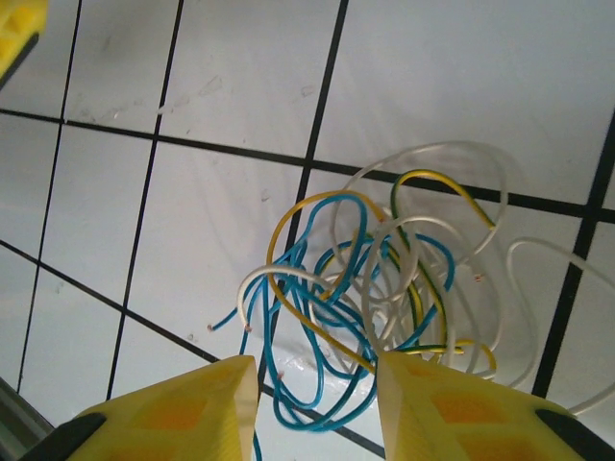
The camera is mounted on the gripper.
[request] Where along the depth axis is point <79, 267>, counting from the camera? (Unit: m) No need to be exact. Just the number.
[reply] 0.24
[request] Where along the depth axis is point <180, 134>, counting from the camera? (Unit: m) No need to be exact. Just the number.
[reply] 0.20
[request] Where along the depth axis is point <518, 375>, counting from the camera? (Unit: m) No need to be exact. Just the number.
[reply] 0.12
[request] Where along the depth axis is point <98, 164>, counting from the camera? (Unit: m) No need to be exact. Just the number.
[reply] 0.23
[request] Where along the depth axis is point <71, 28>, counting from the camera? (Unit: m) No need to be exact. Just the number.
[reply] 0.25
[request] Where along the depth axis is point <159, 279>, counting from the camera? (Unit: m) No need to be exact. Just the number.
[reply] 0.20
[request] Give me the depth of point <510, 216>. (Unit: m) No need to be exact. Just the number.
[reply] 0.12
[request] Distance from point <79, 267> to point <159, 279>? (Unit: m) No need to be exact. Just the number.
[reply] 0.08
